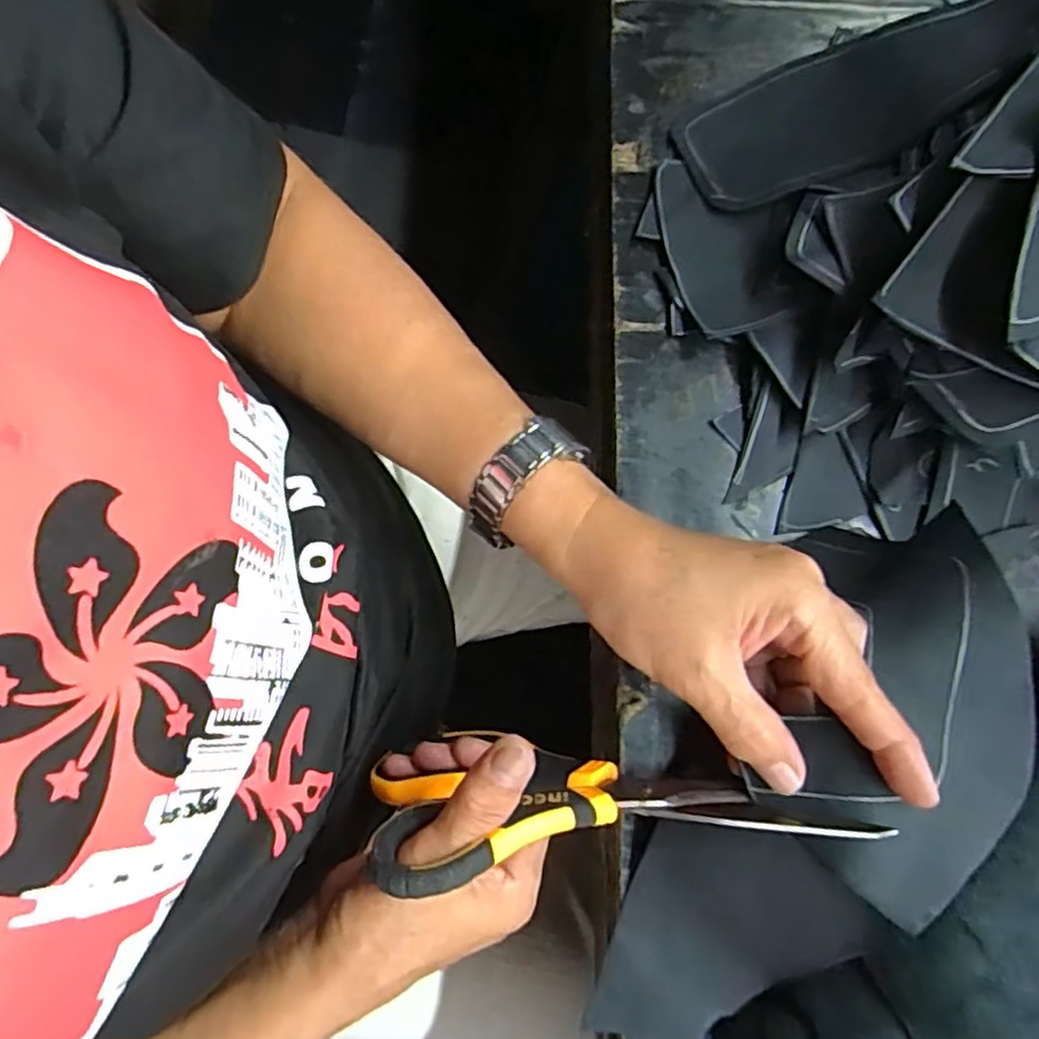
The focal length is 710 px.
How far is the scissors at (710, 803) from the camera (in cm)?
26.7
